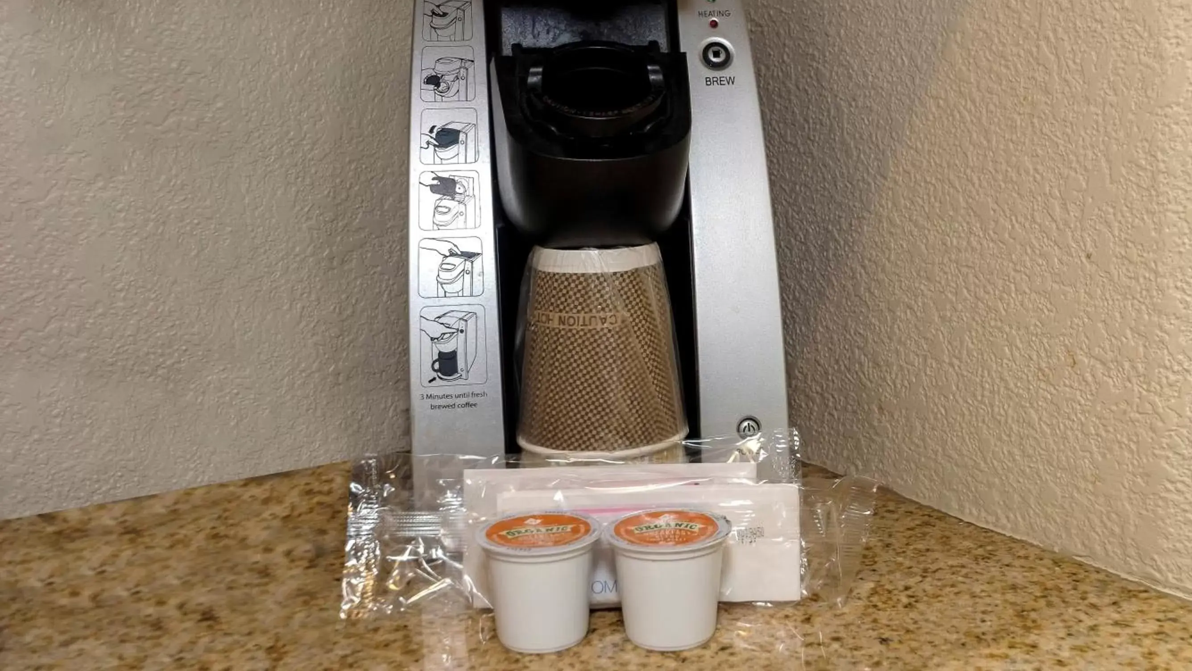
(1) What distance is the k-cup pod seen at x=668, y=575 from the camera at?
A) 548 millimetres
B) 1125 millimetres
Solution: A
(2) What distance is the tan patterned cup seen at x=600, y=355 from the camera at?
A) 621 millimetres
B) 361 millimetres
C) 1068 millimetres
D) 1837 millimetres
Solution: A
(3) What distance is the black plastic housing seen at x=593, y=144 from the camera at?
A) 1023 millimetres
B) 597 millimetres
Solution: B
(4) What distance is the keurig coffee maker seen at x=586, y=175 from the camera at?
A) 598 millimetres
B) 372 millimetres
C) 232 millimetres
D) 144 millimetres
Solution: A
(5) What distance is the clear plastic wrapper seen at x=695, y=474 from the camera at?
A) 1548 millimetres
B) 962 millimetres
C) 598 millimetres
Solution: C
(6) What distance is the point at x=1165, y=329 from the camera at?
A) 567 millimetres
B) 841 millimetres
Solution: A
